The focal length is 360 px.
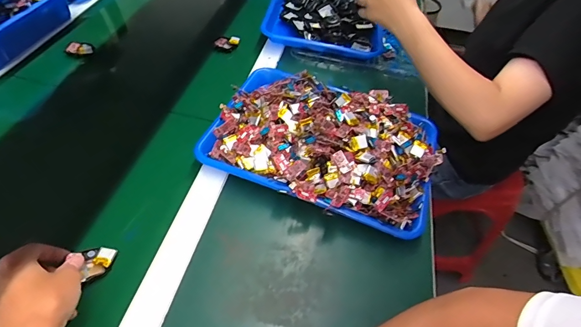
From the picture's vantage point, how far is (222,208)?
1.578 feet

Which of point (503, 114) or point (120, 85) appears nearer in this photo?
point (503, 114)

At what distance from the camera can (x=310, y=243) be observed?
46.9 cm

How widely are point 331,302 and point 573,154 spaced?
3.482 ft

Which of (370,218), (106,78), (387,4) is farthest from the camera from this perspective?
(106,78)

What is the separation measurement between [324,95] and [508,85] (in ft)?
0.906

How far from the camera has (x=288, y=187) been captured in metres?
0.475

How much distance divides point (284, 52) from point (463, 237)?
2.722ft

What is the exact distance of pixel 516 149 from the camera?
76.0 centimetres

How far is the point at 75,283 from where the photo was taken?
33.7cm

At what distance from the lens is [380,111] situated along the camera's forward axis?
0.541 meters

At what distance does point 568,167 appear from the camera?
3.609ft

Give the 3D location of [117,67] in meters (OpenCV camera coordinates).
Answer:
(-0.626, -0.347, 1.306)

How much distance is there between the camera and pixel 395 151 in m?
0.500

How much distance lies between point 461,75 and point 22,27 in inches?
29.74

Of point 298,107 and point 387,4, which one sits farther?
point 387,4

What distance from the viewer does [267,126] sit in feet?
1.749

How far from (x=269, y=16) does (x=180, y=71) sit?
759 millimetres

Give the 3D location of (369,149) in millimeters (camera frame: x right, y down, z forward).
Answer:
(108, -20, 491)

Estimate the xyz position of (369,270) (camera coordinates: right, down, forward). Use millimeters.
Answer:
(102, 137, 462)

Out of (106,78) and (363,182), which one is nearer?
(363,182)

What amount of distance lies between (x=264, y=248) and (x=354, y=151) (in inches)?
6.99

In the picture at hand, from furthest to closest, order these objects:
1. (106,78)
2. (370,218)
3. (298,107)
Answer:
(106,78)
(298,107)
(370,218)
